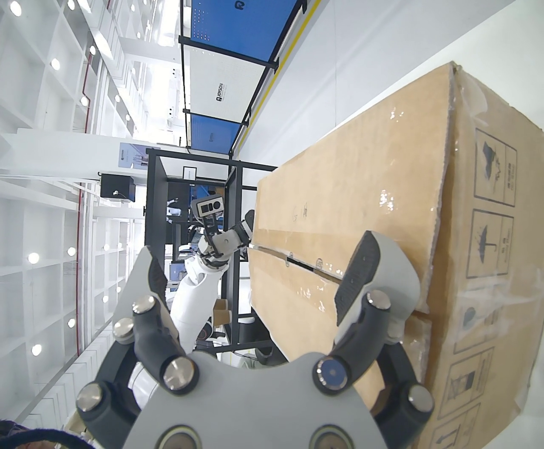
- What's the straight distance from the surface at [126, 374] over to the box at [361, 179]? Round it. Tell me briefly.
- roughly 0.16 m
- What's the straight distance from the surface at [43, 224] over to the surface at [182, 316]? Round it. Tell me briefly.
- roughly 4.74 m
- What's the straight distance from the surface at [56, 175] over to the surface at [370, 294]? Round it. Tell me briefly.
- roughly 4.31 m
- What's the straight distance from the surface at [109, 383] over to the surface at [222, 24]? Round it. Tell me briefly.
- roughly 2.56 m
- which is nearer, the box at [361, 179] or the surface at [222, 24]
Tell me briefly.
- The box at [361, 179] is nearer the lens.
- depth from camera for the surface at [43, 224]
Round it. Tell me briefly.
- 3.46 m from the camera.
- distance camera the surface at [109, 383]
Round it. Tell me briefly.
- Estimated at 0.06 m.
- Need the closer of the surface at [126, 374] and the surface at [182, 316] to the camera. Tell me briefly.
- That's the surface at [126, 374].
